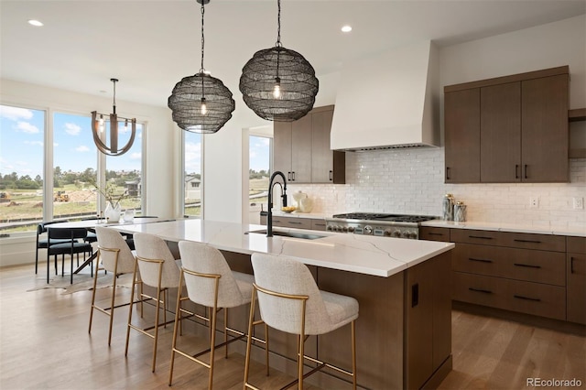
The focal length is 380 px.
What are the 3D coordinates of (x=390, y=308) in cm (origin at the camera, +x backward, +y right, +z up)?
(-216, 56, -65)

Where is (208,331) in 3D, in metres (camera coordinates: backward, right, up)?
(-3.17, -0.72, -1.16)

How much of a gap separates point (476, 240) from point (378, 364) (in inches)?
85.6

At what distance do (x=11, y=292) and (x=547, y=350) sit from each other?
566 cm

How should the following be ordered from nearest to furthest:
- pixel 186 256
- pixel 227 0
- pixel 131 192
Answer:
pixel 186 256 < pixel 227 0 < pixel 131 192

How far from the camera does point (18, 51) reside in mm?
4711

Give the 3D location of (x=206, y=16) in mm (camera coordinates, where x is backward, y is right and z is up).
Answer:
(-3719, -858, 1766)

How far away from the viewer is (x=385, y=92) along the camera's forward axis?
451 cm

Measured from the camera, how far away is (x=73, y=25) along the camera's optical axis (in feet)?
12.9

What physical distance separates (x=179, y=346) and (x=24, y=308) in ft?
7.04

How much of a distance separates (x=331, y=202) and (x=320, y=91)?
5.63ft

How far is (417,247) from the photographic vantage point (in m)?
2.46

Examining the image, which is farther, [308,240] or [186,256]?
[308,240]

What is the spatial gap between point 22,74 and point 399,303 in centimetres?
637

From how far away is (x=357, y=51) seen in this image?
4633mm

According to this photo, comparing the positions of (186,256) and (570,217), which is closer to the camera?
(186,256)

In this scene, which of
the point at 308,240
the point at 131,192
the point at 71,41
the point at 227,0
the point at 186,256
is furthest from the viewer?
the point at 131,192

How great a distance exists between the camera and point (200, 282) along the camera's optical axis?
7.80 feet

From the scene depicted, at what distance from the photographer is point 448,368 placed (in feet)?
8.55

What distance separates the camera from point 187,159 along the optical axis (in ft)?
26.8

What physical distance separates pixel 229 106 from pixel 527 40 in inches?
129

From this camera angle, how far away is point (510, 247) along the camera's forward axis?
3.62m
